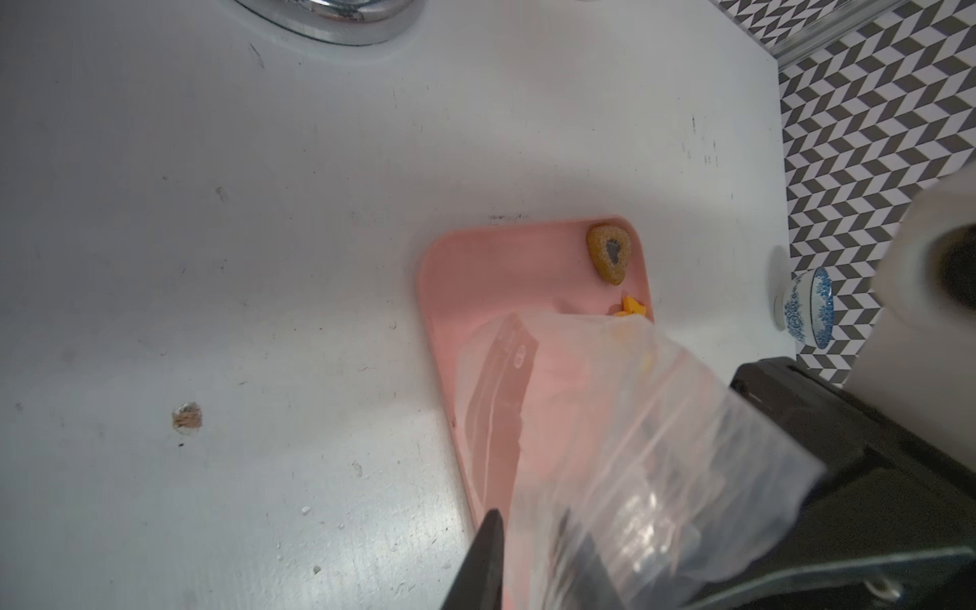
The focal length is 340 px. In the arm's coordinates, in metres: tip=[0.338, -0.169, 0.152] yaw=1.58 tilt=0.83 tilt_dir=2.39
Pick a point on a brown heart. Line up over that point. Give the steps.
Brown heart: pixel (610, 252)
Where the gripper would land: (376, 431)
Offset right in the picture: about 0.197 m
Offset up in the picture: about 0.130 m
Picture right, in the arm's axes = (cos(yaw), sin(yaw)) = (cos(1.58), sin(1.58)) = (-0.009, 1.000)
Picture up, in the arm's axes = (-sin(yaw), cos(yaw)) = (-1.000, -0.009)
Move = offset right * picture right + offset up * picture up = 0.197 * (-0.009, 1.000) + 0.130 * (-1.000, -0.009) = (-0.132, 0.196) m
New position = tip + move = (0.338, -0.169) + (-0.132, 0.196) = (0.206, 0.027) m
Length of the move = sqrt((-0.132)^2 + 0.196^2) = 0.236 m
Lined up before the move (within 0.02 m)? 0.236 >= 0.02, so no
